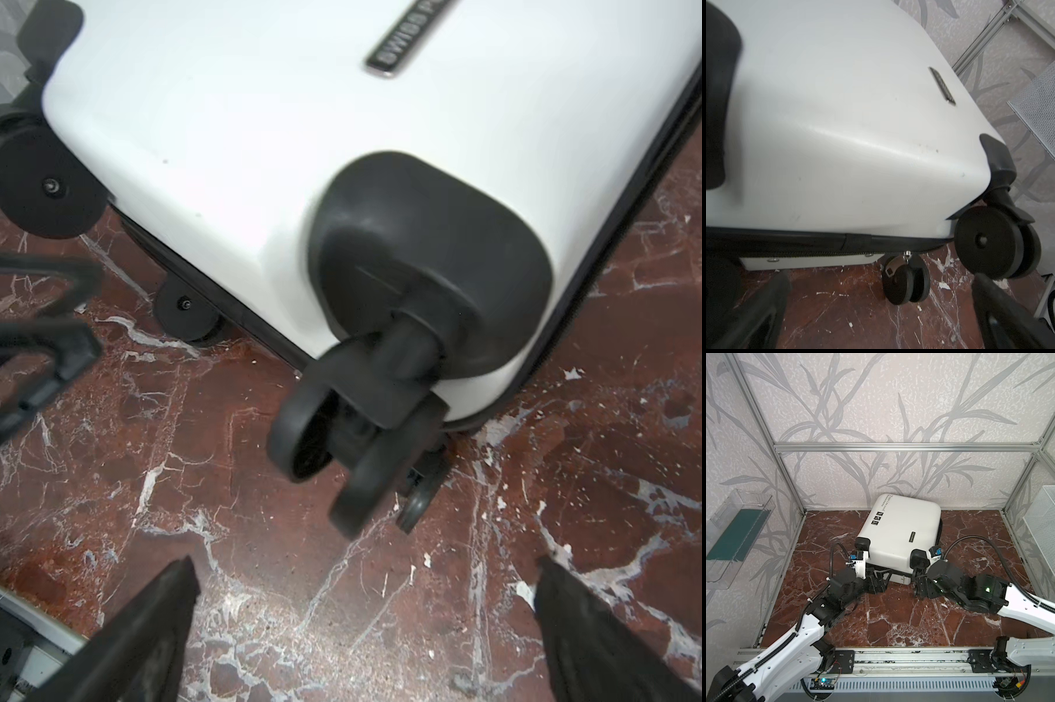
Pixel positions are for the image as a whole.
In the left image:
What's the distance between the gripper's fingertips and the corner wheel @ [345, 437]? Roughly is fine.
around 5 centimetres
